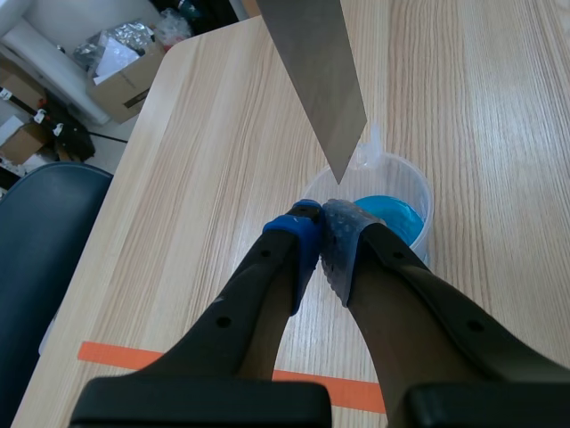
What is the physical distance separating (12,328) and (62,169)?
0.737ft

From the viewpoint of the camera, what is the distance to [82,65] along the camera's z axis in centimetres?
204.1

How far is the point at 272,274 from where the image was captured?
0.08m

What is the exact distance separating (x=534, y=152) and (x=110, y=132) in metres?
2.16

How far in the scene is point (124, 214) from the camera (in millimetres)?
474

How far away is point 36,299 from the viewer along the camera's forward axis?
482 millimetres

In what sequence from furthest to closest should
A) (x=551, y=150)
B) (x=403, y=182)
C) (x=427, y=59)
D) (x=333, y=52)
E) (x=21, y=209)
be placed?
1. (x=21, y=209)
2. (x=427, y=59)
3. (x=551, y=150)
4. (x=403, y=182)
5. (x=333, y=52)

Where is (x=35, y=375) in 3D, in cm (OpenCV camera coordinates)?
(-29.4, 18.1, 40.3)

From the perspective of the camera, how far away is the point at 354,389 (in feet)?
0.88

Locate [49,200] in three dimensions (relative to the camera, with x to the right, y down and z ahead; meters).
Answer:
(-0.338, -0.029, 0.492)

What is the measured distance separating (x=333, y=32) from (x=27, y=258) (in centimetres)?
52.0

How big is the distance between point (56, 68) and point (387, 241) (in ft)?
7.71

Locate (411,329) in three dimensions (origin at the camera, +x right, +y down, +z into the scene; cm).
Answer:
(2.8, 2.5, 8.0)

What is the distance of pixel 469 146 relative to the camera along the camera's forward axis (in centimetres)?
32.3

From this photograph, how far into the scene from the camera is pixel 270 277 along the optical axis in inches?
3.24

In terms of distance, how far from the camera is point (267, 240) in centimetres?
9.9

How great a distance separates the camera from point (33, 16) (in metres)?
1.85

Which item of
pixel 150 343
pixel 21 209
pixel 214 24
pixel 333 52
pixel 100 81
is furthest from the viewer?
pixel 214 24

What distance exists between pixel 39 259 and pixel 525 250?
1.875 ft

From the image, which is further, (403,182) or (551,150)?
(551,150)

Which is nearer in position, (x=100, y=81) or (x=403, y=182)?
(x=403, y=182)

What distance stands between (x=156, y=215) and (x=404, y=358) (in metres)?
0.42

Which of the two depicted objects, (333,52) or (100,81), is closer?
(333,52)
